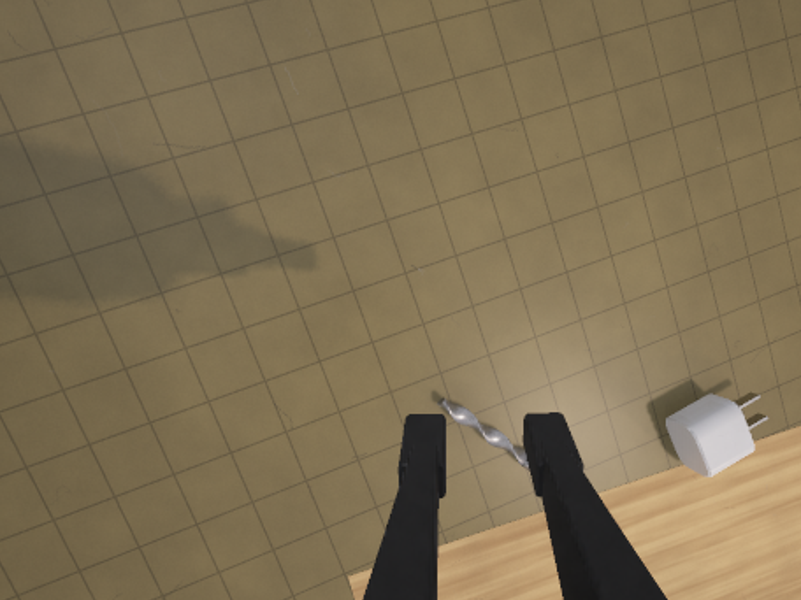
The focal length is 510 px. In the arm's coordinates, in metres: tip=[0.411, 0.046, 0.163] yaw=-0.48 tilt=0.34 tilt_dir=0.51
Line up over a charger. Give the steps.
Charger: at (714, 432)
Where the gripper would land: (422, 360)
Error right in the image ≈ 0.138 m
Error up in the image ≈ -0.036 m
Image right, in the arm's axes = (cos(yaw), sin(yaw)) = (cos(-0.48), sin(-0.48)) = (0.887, -0.462)
Image up, in the arm's axes = (-sin(yaw), cos(yaw)) = (0.462, 0.887)
Move = error right × image right + error up × image up = 0.138 × (0.887, -0.462) + (-0.036) × (0.462, 0.887) = (0.106, -0.096) m
New position = tip + move = (0.411, 0.046) + (0.106, -0.096) = (0.517, -0.050) m
Length of the move = √(0.106² + (-0.096)²) = 0.143 m
Already lined up (within 0.02 m)? 0.143 ≥ 0.02, so no
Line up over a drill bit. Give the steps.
Drill bit: at (485, 430)
Where the gripper would land: (422, 360)
Error right in the image ≈ 0.029 m
Error up in the image ≈ -0.034 m
Image right, in the arm's axes = (cos(yaw), sin(yaw)) = (cos(-0.48), sin(-0.48)) = (0.887, -0.462)
Image up, in the arm's axes = (-sin(yaw), cos(yaw)) = (0.462, 0.887)
Move = error right × image right + error up × image up = 0.029 × (0.887, -0.462) + (-0.034) × (0.462, 0.887) = (0.010, -0.044) m
New position = tip + move = (0.411, 0.046) + (0.010, -0.044) = (0.421, 0.002) m
Length of the move = √(0.010² + (-0.044)²) = 0.045 m
Already lined up (within 0.02 m)? 0.045 ≥ 0.02, so no
